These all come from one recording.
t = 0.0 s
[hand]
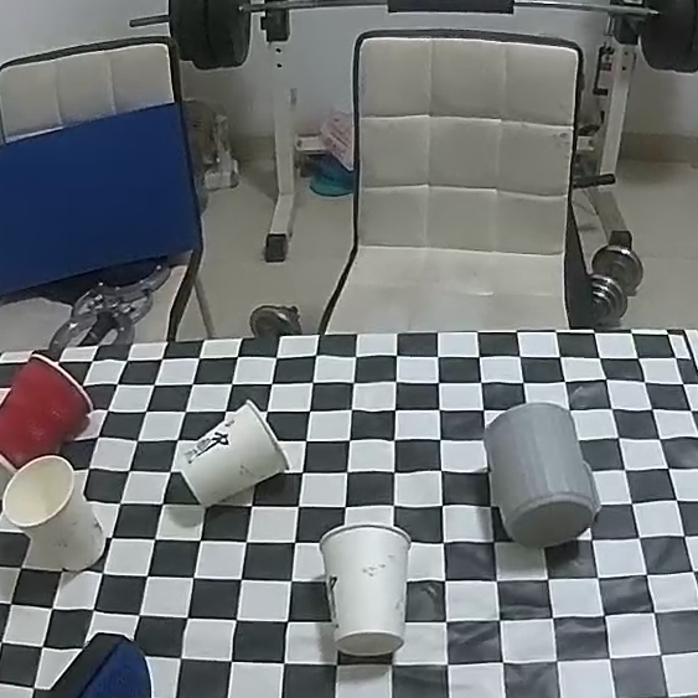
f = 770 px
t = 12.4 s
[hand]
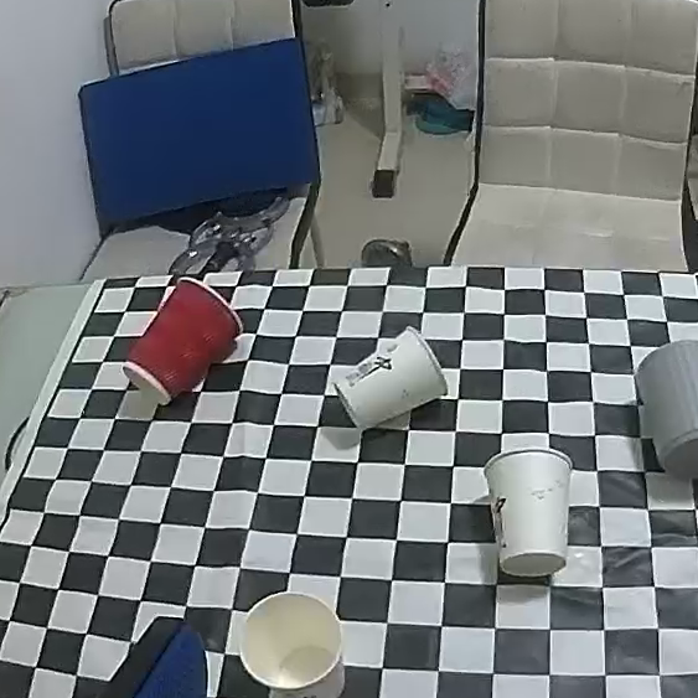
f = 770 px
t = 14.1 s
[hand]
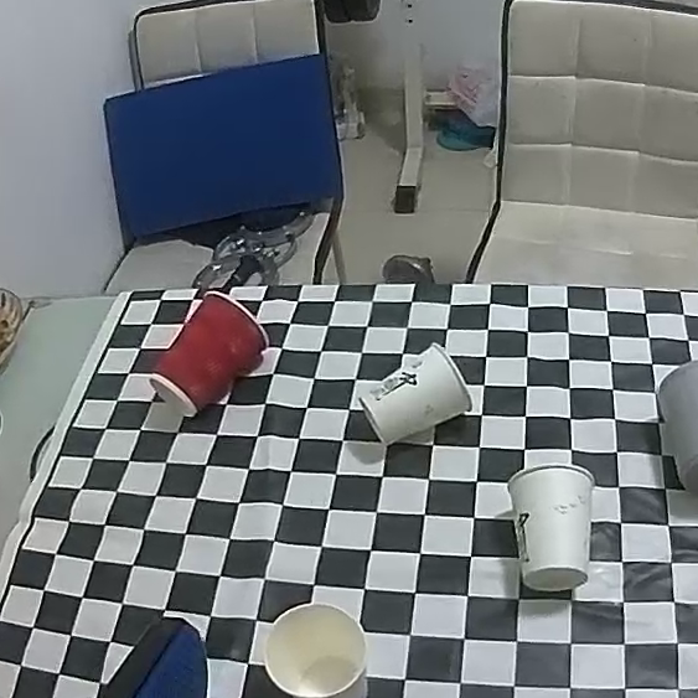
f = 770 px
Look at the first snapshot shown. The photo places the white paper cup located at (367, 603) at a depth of 0.558m.
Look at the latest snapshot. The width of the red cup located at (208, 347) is 0.077m.
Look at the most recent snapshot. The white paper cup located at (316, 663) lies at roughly 0.517m from the camera.
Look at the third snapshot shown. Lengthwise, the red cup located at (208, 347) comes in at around 0.121m.
